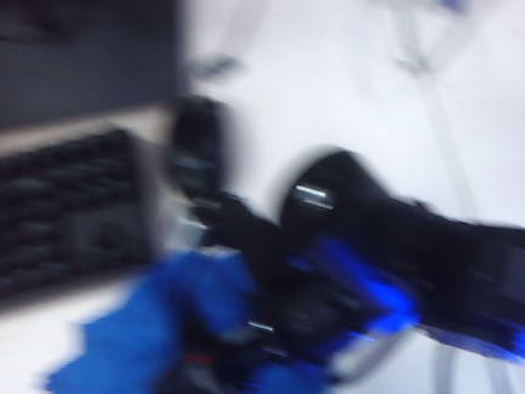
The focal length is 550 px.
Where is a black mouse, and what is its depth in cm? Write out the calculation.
Position in the image: (200, 137)
Edge pixels: (169, 146), (226, 146)
Size in pixels = 226 − 169 = 57 px
Real size ≈ 5.1 cm
Depth = focal length × real size / size in pixels = 550 × 5.1 / 57 = 49.2 cm
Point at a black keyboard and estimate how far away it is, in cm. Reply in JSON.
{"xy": [22, 222], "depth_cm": 47.3}
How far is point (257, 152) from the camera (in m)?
0.52
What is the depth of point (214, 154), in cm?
48.9
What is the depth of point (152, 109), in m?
0.54
